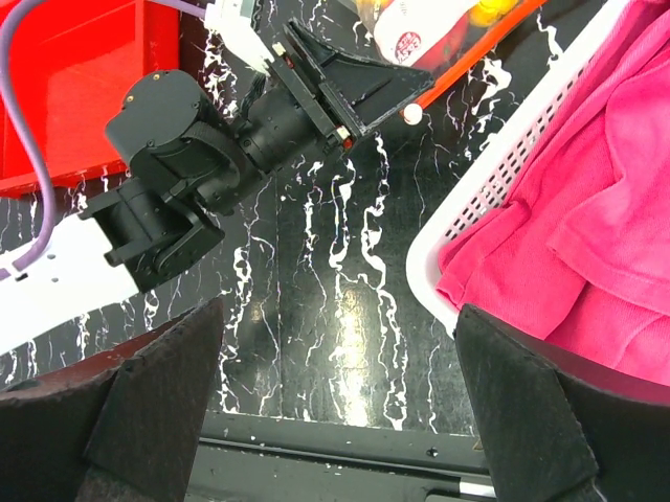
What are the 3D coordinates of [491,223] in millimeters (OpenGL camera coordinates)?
(123, 26, -331)

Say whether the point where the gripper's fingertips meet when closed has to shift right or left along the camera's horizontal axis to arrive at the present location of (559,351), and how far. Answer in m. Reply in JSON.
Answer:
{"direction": "right", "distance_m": 0.054}

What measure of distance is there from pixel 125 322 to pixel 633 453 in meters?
0.632

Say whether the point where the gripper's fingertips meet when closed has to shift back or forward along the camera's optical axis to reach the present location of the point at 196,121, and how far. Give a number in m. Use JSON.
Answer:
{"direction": "forward", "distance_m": 0.102}

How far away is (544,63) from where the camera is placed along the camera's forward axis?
1.253ft

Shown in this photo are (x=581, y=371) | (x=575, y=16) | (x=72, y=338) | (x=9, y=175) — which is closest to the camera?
(x=581, y=371)

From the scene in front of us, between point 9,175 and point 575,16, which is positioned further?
point 9,175

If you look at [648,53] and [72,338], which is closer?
[648,53]

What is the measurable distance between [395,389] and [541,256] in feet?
0.682

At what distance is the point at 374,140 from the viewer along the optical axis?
44.6 centimetres

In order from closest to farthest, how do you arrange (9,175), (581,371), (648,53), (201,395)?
(581,371) → (201,395) → (648,53) → (9,175)

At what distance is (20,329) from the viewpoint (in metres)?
0.279

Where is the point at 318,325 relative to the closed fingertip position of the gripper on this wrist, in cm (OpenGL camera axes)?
(-2.1, -5.9, -31.1)

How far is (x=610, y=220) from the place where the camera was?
274mm

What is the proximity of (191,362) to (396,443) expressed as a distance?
36.0cm

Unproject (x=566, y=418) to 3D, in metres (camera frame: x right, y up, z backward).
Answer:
(0.042, -0.030, -0.076)

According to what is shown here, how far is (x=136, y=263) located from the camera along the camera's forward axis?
0.293m

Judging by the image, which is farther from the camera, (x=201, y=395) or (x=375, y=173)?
(x=375, y=173)

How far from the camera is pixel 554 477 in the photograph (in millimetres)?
80

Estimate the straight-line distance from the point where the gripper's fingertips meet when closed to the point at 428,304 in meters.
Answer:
0.174

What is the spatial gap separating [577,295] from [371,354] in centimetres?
21.0

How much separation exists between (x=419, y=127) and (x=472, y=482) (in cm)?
35.7

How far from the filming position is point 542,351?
0.311ft

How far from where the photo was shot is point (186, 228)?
1.013ft

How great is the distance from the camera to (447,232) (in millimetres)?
321

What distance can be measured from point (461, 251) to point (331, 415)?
0.800 ft

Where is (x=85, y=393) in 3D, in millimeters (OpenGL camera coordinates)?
(-45, -24, -71)
